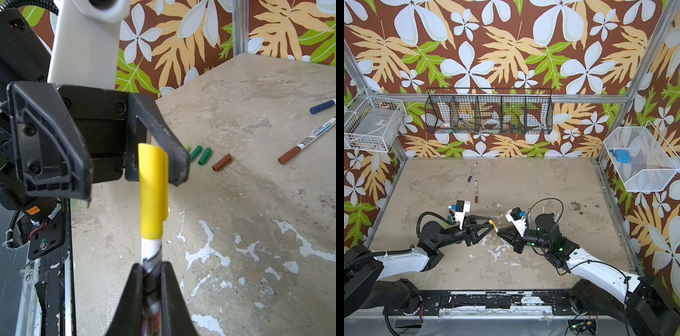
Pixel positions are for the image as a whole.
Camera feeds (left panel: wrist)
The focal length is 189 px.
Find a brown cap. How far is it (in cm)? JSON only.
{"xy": [222, 162], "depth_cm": 35.8}
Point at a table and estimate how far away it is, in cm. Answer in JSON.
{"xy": [287, 203], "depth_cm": 27.5}
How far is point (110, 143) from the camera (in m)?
0.16
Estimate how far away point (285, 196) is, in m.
0.28
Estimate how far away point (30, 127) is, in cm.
11.2
